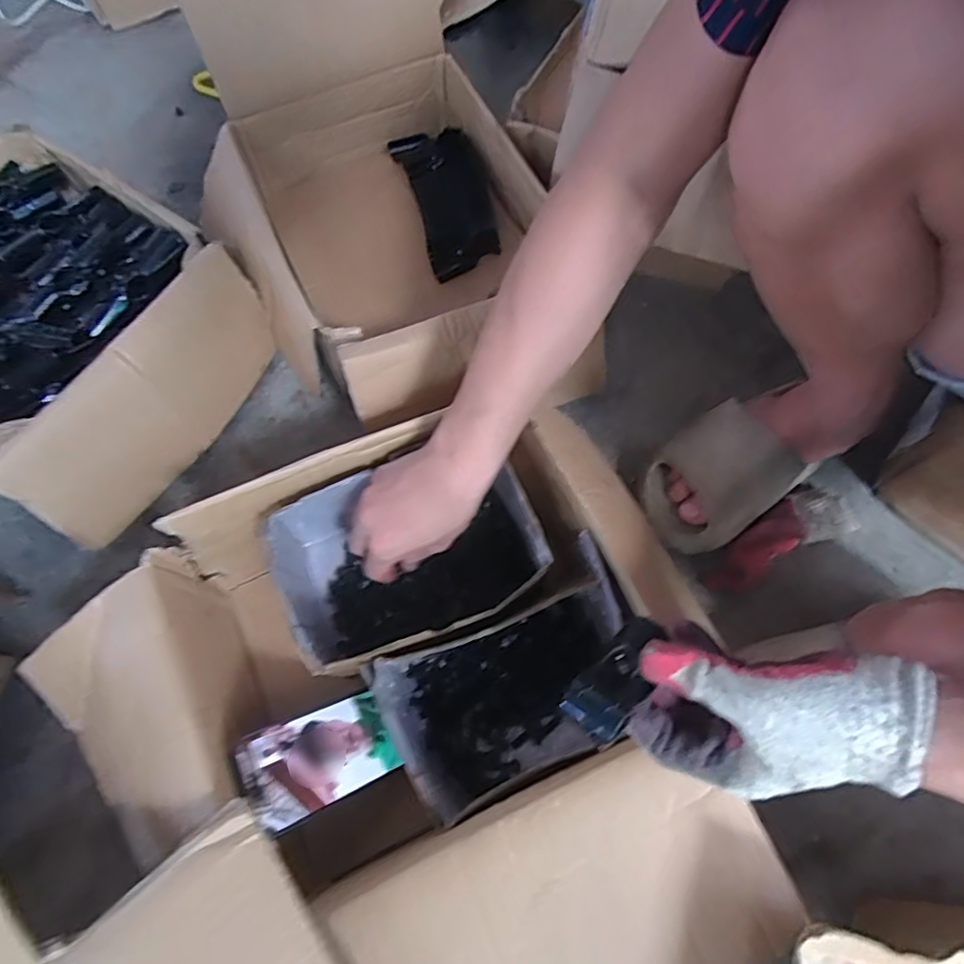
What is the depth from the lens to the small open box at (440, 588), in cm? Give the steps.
Opposite edges: (284, 603), (530, 503)
Physical size parallel to the image plane ≈ 23.3 cm
Size in the image = √((530 - 284)² + (603 - 503)²) = 266 px
Focal length ≈ 590 px
Distance = focal length × physical size / size in the image = 590 × 23.3 / 266 = 51.7 cm
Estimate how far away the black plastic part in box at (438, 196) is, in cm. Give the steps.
Opposite edges: (417, 134), (469, 272)
Physical size parallel to the image plane ≈ 17.4 cm
Size in the image = √((469 - 417)² + (272 - 134)²) = 147 px
Distance = focal length × physical size / size in the image = 590 × 17.4 / 147 = 69.8 cm
